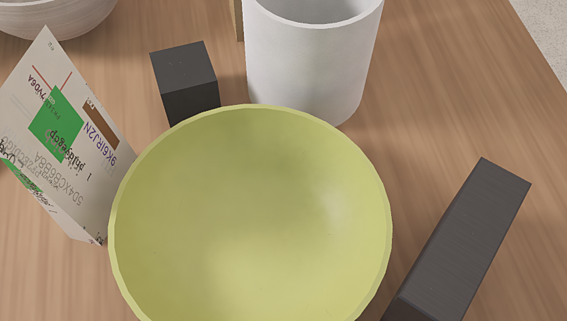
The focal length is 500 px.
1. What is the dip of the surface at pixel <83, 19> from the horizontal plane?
About 73°.
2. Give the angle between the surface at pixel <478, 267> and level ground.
About 0°.
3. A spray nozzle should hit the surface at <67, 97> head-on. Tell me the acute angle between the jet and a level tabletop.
About 10°.
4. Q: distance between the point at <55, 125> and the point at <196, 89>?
About 0.091 metres.
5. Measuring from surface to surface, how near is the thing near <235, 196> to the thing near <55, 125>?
About 0.019 metres.
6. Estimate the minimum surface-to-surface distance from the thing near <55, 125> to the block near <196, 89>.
About 0.030 metres.
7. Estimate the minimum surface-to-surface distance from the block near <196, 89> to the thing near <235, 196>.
About 0.024 metres.
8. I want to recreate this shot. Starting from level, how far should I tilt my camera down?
About 58°.
